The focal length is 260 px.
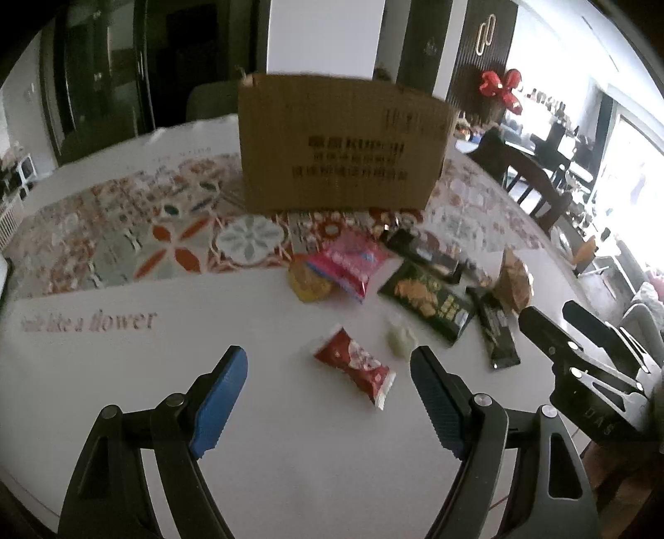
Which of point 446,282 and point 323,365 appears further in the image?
point 446,282

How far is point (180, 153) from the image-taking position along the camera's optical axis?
1.321 ft

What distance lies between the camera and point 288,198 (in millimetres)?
271

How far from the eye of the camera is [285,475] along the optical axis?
0.129 metres

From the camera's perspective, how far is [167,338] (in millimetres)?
180

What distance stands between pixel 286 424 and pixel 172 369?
99 mm

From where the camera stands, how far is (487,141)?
1.950 ft

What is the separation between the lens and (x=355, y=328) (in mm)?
206

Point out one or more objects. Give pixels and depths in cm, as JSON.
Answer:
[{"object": "white table", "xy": [125, 373], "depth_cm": 15.2}, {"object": "red candy packet", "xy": [355, 365], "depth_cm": 16.7}, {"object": "floral runner", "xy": [125, 231], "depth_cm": 25.3}, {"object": "pink packet", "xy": [353, 265], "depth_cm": 21.8}, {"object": "green chip packet", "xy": [428, 302], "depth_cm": 21.5}, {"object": "open cardboard box", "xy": [340, 144], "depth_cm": 22.7}]

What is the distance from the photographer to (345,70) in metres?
1.050

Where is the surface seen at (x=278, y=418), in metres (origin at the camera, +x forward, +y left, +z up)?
(0.155, 0.034, -0.094)

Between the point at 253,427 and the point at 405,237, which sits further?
the point at 405,237

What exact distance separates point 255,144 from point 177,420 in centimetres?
23.2

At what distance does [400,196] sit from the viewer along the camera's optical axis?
0.962ft

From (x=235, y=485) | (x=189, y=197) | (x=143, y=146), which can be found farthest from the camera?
(x=143, y=146)

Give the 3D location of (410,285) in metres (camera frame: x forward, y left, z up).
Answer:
(0.227, -0.075, -0.003)

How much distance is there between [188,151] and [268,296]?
40.3 cm

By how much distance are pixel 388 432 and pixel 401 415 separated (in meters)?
0.017
